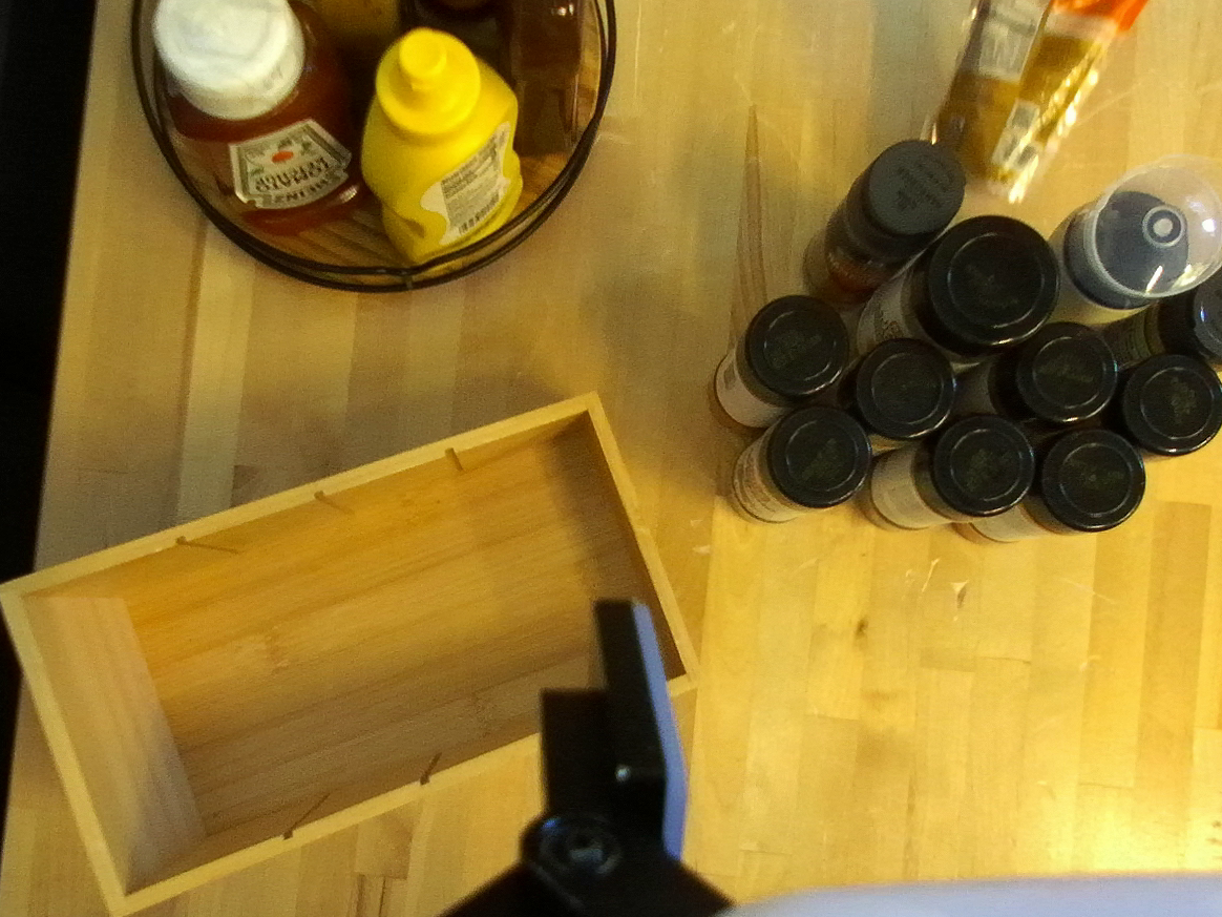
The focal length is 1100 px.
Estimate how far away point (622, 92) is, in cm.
58.6
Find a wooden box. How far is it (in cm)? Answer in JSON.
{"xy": [289, 657], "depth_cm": 57.2}
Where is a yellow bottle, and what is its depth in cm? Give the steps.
Position in the image: (443, 172)
Edges: (361, 149), (511, 140)
Span in pixels = √((511 - 361)² + (149 - 140)²) = 150 px
Actual span ≈ 6.6 cm
Depth = focal length × actual span / span in pixels = 1100 × 6.6 / 150 = 48.4 cm
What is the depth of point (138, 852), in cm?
47.9
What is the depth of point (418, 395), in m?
0.584
